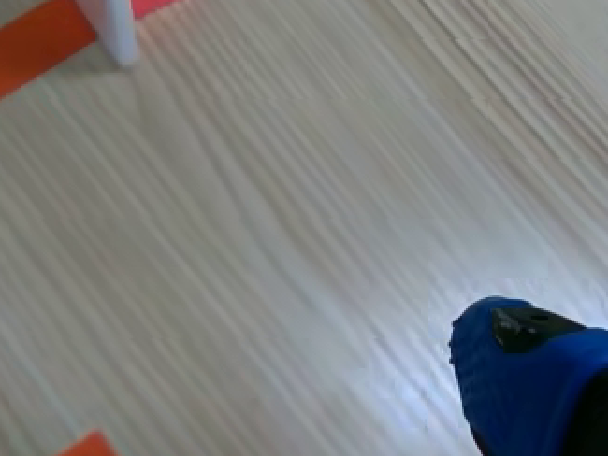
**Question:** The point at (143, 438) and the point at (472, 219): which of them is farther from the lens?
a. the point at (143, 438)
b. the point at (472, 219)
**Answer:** b

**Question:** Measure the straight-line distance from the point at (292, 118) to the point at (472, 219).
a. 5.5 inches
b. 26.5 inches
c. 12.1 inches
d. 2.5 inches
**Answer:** d

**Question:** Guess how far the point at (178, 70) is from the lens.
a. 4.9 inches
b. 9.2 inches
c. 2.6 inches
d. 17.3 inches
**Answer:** b

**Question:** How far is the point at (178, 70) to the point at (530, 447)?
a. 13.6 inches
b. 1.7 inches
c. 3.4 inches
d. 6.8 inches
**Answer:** d

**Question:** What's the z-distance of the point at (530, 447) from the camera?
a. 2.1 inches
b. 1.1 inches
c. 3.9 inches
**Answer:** c

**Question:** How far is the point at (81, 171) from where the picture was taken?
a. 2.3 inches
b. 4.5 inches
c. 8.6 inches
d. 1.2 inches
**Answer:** c

